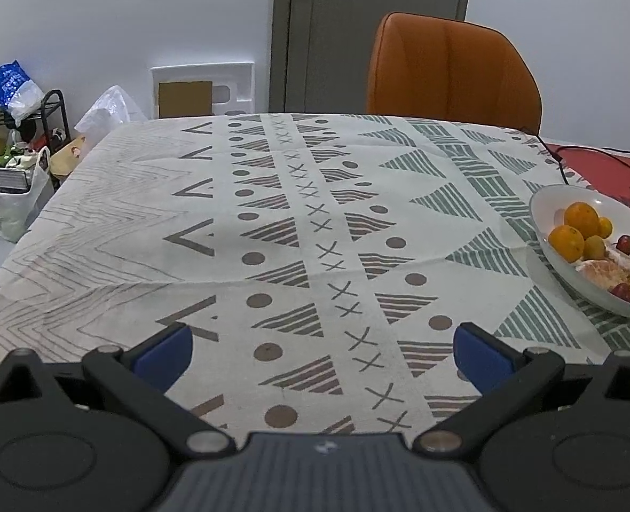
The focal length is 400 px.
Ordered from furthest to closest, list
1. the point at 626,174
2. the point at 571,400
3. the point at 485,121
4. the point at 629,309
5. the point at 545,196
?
the point at 485,121, the point at 626,174, the point at 545,196, the point at 629,309, the point at 571,400

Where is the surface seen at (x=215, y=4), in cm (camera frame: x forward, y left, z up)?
(138.1, 42.3, 104.2)

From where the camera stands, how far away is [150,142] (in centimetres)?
47.9

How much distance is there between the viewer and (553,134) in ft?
3.692

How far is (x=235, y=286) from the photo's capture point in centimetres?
29.5

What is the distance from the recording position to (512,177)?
0.465 m

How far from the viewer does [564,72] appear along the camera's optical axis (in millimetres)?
1016

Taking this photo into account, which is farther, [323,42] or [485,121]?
[323,42]

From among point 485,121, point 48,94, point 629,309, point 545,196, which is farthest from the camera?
point 48,94

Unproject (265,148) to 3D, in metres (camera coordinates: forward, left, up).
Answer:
(0.472, 0.062, 0.131)

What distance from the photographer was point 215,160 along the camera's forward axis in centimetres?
44.3

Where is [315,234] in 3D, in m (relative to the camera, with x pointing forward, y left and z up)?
(0.346, 0.000, 0.019)

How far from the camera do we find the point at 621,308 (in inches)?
9.97

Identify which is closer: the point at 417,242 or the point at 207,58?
the point at 417,242

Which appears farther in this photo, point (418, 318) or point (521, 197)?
point (521, 197)

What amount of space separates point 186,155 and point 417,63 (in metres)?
0.575

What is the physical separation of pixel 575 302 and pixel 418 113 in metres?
0.615

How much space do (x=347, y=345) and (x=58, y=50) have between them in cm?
187.7

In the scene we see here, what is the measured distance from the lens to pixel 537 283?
31.6 cm

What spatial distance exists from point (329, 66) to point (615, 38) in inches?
47.31

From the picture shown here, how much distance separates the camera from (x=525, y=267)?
33.2 centimetres

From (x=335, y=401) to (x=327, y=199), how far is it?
209 millimetres

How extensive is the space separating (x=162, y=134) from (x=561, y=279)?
1.684 feet
